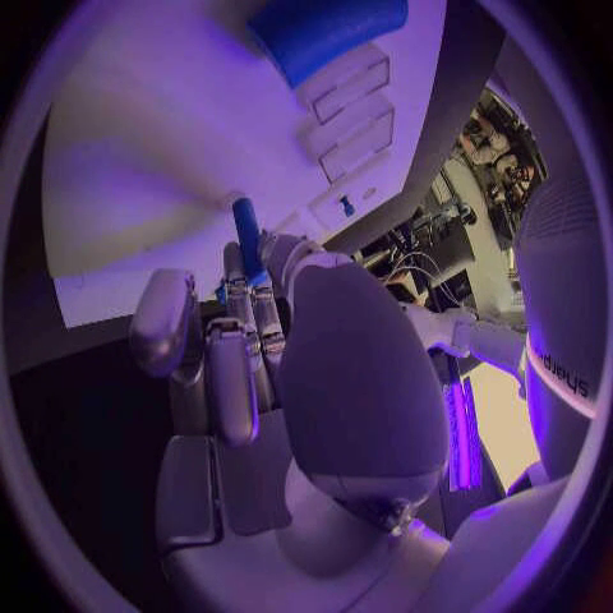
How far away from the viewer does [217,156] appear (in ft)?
0.285

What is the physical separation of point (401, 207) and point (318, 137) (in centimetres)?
40.7

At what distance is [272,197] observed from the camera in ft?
0.497

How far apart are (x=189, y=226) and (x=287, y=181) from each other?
0.305 ft

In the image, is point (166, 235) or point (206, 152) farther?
point (166, 235)

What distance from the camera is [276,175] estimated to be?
0.423 feet

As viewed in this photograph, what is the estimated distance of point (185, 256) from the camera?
0.482 ft

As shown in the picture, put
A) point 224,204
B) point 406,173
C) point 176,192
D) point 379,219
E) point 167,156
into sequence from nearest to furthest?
point 167,156
point 176,192
point 224,204
point 406,173
point 379,219

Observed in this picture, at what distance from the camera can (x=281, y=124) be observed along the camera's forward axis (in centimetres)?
8.9

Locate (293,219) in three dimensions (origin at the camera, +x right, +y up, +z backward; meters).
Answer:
(-0.011, 0.087, -0.204)

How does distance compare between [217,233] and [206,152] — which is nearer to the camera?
[206,152]

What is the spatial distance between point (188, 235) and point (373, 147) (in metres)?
0.174

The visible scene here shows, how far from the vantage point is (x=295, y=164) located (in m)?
0.127

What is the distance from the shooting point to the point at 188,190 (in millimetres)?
94

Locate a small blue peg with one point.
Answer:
(249,240)

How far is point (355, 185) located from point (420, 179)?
0.223 m

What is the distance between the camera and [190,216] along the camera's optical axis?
113 millimetres

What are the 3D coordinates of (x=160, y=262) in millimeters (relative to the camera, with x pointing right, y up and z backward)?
(-134, 33, -128)
